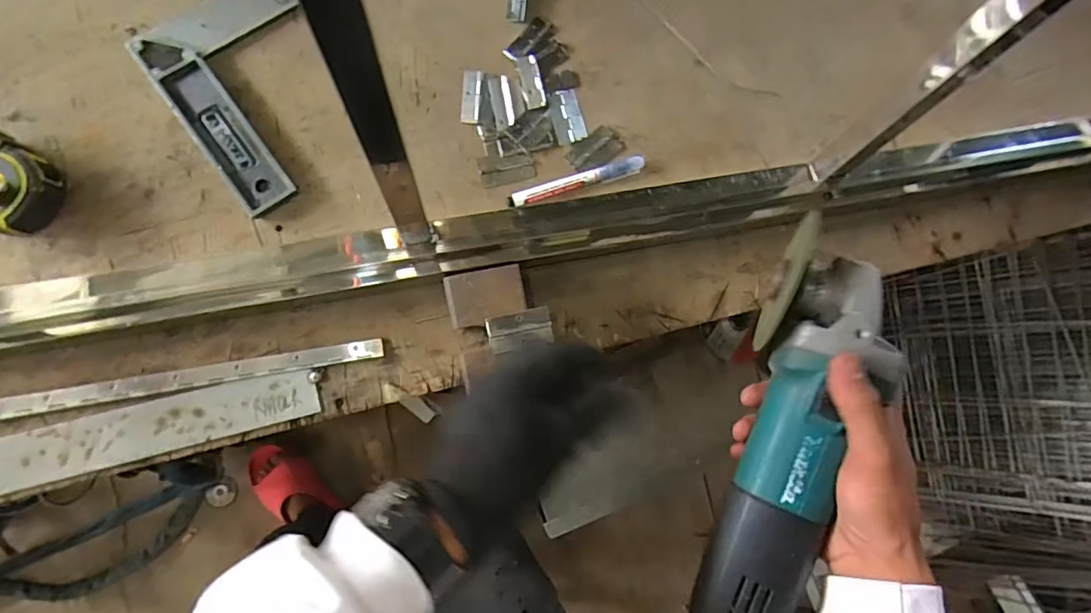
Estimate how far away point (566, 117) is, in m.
0.538
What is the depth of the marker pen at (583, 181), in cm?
53.3
